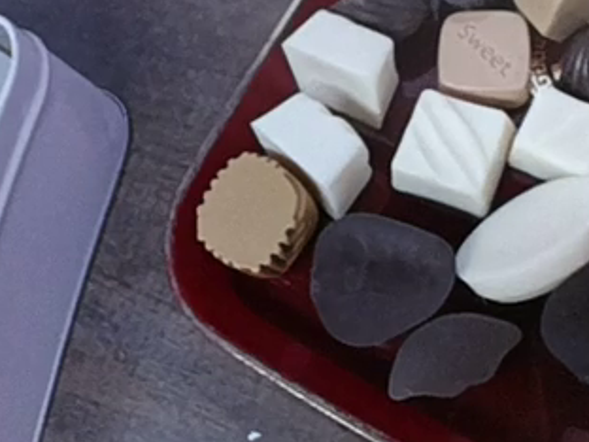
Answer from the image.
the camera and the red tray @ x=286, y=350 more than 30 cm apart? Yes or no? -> No.
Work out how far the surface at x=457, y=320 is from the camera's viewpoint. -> About 14.4 cm.
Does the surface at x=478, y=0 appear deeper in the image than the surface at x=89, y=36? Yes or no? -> No.
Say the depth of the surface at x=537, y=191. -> About 14.6 cm.
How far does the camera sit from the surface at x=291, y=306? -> About 17.2 cm.
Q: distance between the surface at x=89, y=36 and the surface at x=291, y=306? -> About 12.5 cm.
